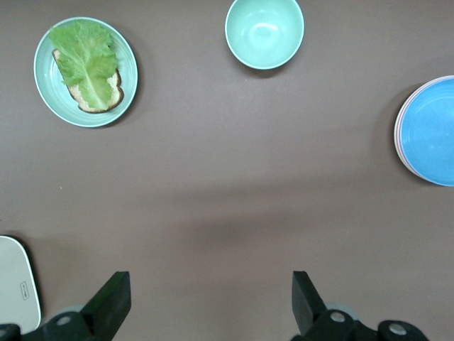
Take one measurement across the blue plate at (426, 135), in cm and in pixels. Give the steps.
True size ≈ 17.6 cm
Edges: (425, 84), (425, 179)
Size in pixels = 179 - 84 = 95 px
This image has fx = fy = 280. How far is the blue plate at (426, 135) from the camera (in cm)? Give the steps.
Depth = focal length · true size / size in pixels = 280 · 17.6 / 95 = 51.9 cm
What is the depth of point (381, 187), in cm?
55.2
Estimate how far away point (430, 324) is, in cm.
59.2
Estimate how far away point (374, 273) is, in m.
0.580
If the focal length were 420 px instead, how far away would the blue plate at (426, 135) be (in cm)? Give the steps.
Depth = focal length · true size / size in pixels = 420 · 17.6 / 95 = 77.8 cm
